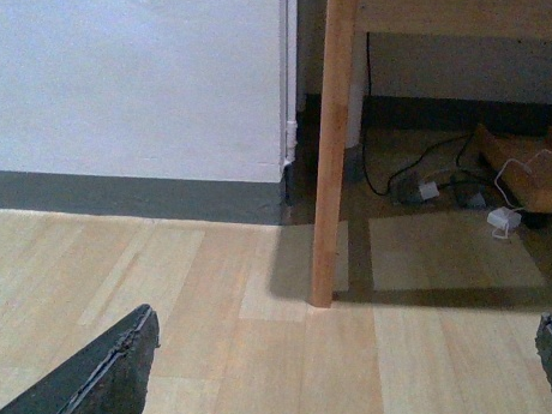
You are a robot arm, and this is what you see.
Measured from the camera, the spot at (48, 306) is 895mm away.
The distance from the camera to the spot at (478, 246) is 1041mm.
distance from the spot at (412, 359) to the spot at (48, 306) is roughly 658mm
